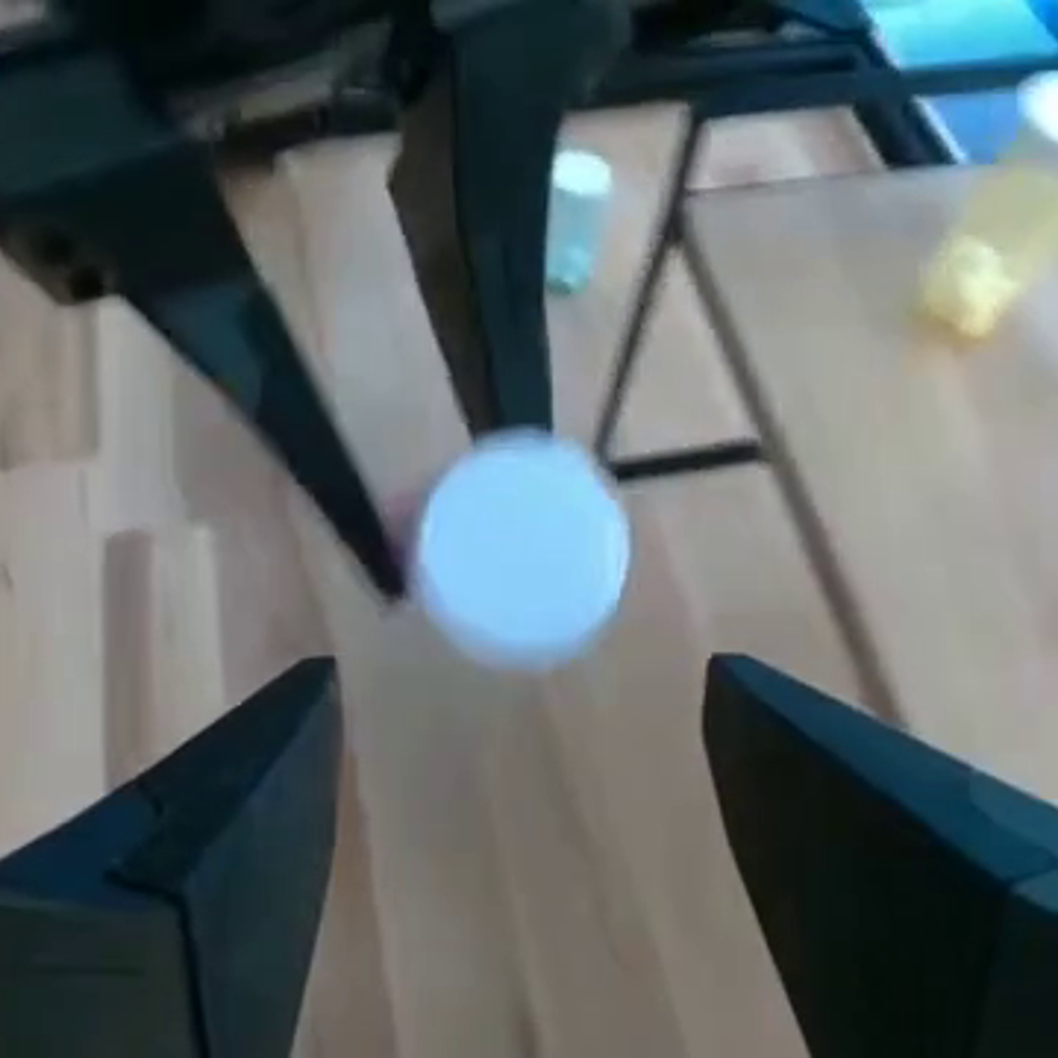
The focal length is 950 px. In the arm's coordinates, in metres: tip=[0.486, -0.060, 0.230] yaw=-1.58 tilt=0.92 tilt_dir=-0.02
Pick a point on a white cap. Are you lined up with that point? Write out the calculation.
White cap: pixel (524, 530)
Where the gripper would land, going straight down: (540, 690)
Offset right in the picture ≈ -0.003 m
Offset up in the picture ≈ 0.011 m
Picture right, in the arm's axes = (cos(yaw), sin(yaw)) = (cos(-1.58), sin(-1.58)) = (-0.009, -1.000)
Picture up, in the arm's axes = (-sin(yaw), cos(yaw)) = (1.000, -0.009)
Move = offset right × picture right + offset up × picture up = -0.003 × (-0.009, -1.000) + 0.011 × (1.000, -0.009) = (0.011, 0.003) m
Target = tip + move = (0.486, -0.060) + (0.011, 0.003) = (0.497, -0.057) m
Length of the move = √(0.011² + 0.003²) = 0.011 m
Lined up (within 0.02 m)? 0.011 < 0.02, so yes
